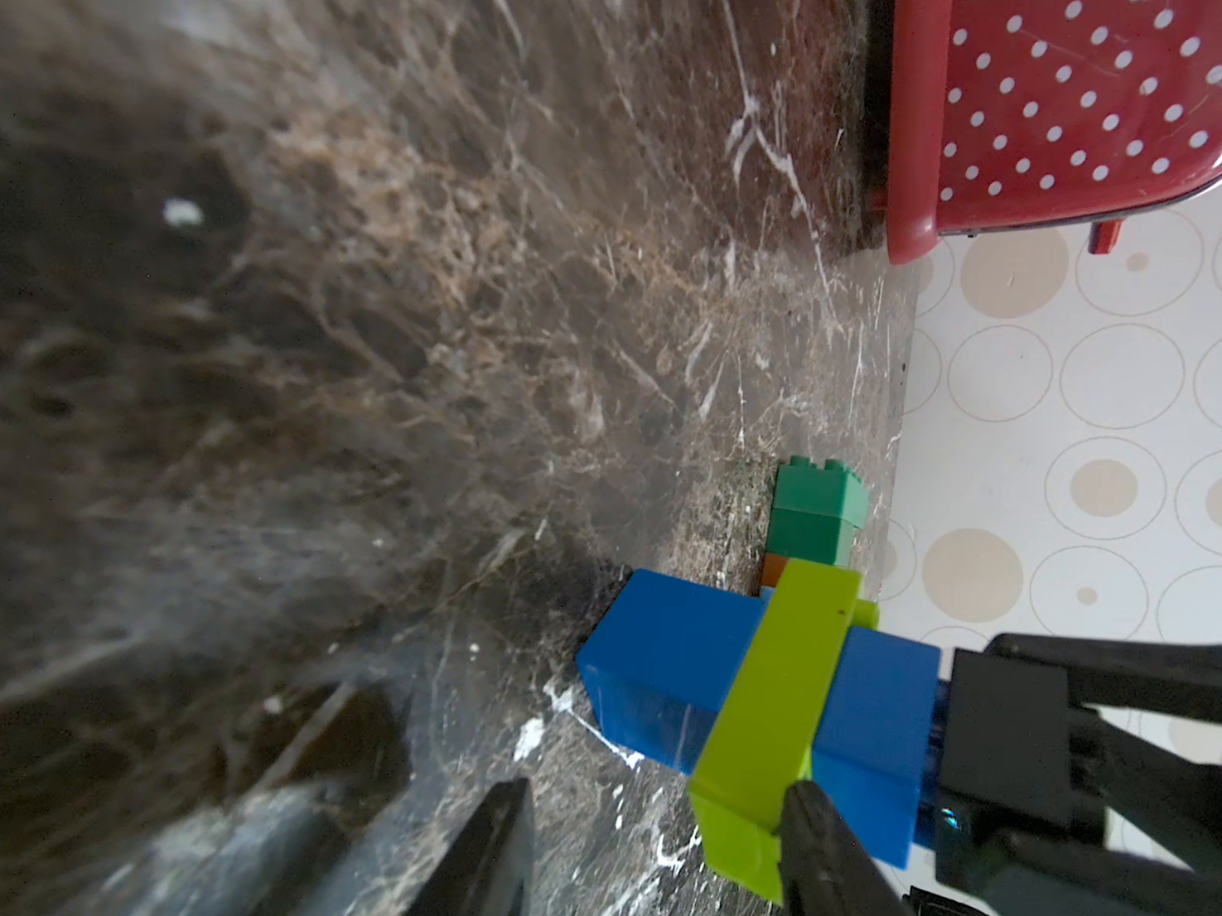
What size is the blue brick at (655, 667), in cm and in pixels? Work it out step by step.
Actual size ≈ 4.2 cm
Edge pixels: (620, 744), (694, 584)
Apparent size = √((694 - 620)² + (744 - 584)²) = 176 px
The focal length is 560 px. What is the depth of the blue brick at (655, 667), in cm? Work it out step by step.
Distance = focal length × actual size / apparent size = 560 × 4.2 / 176 = 13.4 cm
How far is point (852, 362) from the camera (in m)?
0.373
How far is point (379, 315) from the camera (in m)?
0.083
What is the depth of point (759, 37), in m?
0.186
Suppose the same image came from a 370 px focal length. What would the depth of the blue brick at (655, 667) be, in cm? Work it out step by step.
Distance = focal length × actual size / apparent size = 370 × 4.2 / 176 = 8.8 cm
